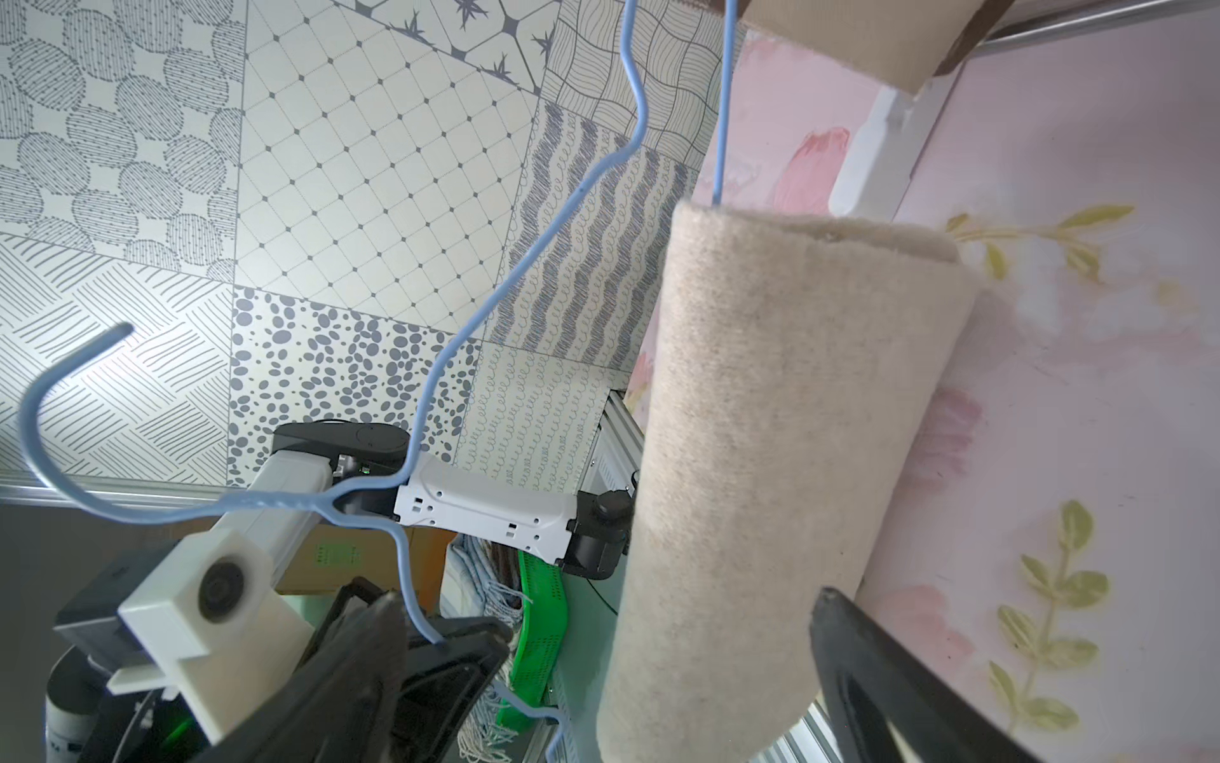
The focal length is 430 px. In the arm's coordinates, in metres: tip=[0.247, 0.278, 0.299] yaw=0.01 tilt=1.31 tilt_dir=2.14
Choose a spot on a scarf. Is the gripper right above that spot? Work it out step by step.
Scarf: pixel (779, 430)
Spot straight below the gripper: (1133, 624)
Error right in the image: about -0.018 m
Error up in the image: about 0.064 m
Image right, in the arm's axes = (cos(yaw), sin(yaw)) = (cos(0.01), sin(0.01)) = (1.000, 0.010)
Image up, in the arm's axes = (-sin(yaw), cos(yaw)) = (-0.010, 1.000)
Move = error right * image right + error up * image up = -0.018 * (1.000, 0.010) + 0.064 * (-0.010, 1.000) = (-0.019, 0.064) m
New position = tip + move = (0.247, 0.278) + (-0.019, 0.064) = (0.228, 0.342) m
Length of the move = sqrt((-0.019)^2 + 0.064^2) = 0.067 m
Lined up (within 0.02 m)? 0.067 >= 0.02, so no
